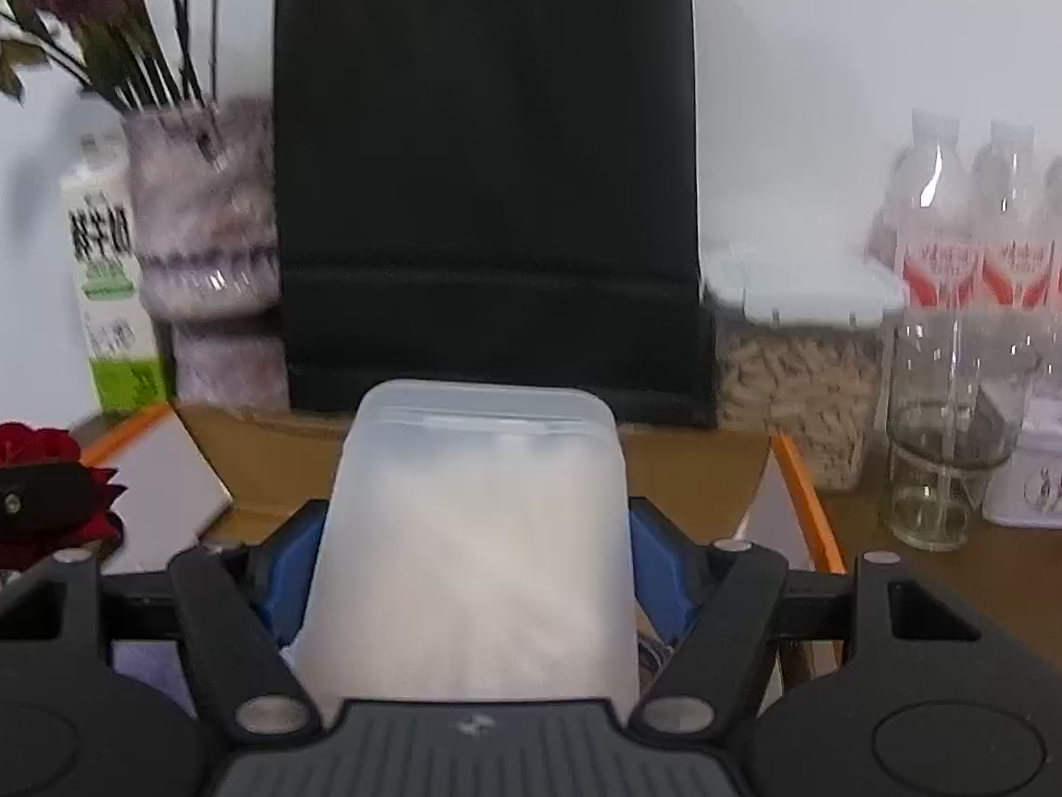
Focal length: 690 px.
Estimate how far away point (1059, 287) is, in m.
0.33
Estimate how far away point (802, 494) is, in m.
0.25
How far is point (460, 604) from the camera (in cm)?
11.0
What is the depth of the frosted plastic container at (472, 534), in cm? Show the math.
Actual size ≈ 5.6 cm
Edge pixels: (319, 549), (631, 547)
Size in pixels = √((631 − 319)² + (549 − 547)²) = 312 px
Distance = focal length × actual size / size in pixels = 690 × 5.6 / 312 = 12.4 cm
